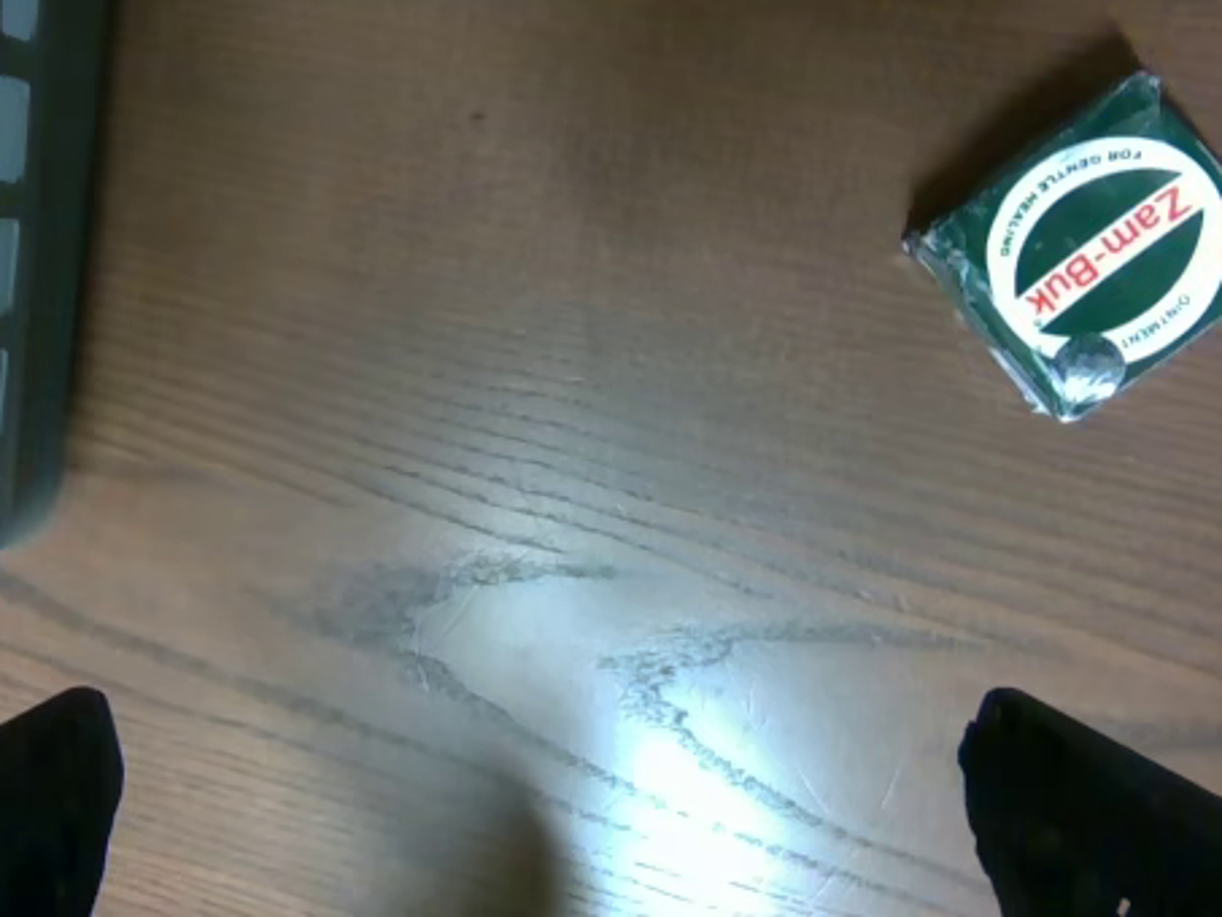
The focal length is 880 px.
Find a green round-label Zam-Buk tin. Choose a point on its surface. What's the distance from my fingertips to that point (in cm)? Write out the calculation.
Where the fingertips would meet: at (524, 744), depth ~ 9.5 cm
Green round-label Zam-Buk tin: at (1110, 246), depth ~ 21.4 cm
Ahead = object depth - fingertip depth = 21.4 - 9.5 = 11.9 cm
Right of the fingertips ~ 14.3 cm
Down from the fingertips ~ -8.0 cm
Total distance = sqrt(ahead**2 + right**2 + down**2) = sqrt(11.9**2 + 14.3**2 + (-8.0)**2) = 20.3 cm
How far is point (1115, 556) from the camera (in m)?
0.249
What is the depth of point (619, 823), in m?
0.290
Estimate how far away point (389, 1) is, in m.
0.258
